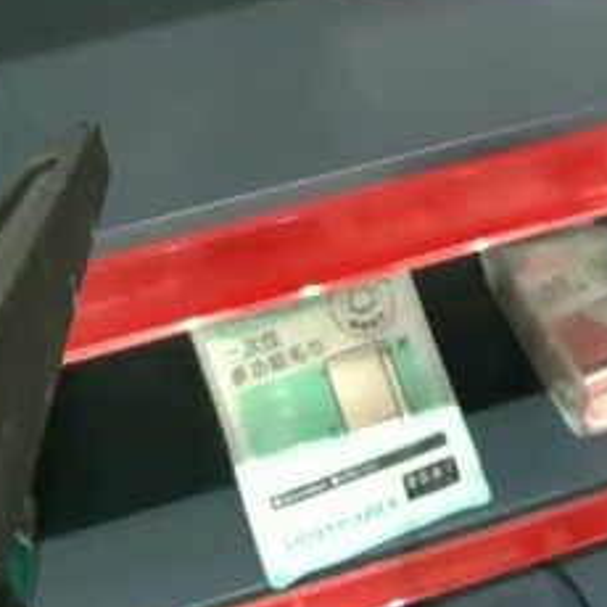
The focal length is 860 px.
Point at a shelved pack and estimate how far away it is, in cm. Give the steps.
Position in the image: (325, 373)
Endpoints: (232, 461), (449, 392)
Size in the image = √((449 − 232)² + (461 − 392)²) = 228 px
Actual size ≈ 17.6 cm
Depth = focal length × actual size / size in the image = 860 × 17.6 / 228 = 66.4 cm
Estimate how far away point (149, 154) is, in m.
0.39
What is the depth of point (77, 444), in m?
0.78
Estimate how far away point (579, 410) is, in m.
0.71
